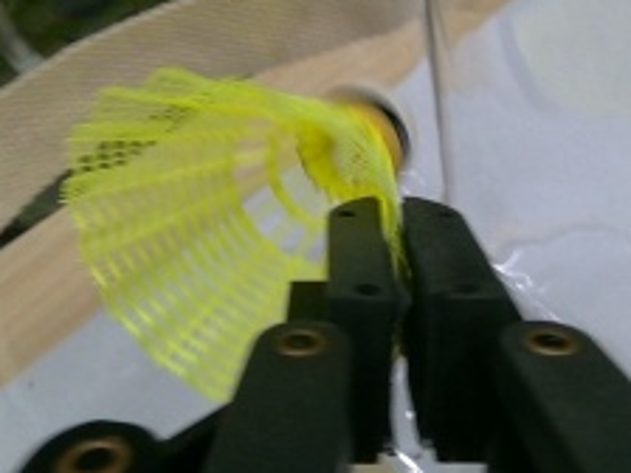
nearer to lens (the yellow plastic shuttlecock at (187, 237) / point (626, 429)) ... point (626, 429)
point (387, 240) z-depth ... 10.1 cm
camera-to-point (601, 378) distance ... 6.5 cm
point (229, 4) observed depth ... 14.8 cm
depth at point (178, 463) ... 6.5 cm
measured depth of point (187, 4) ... 14.8 cm
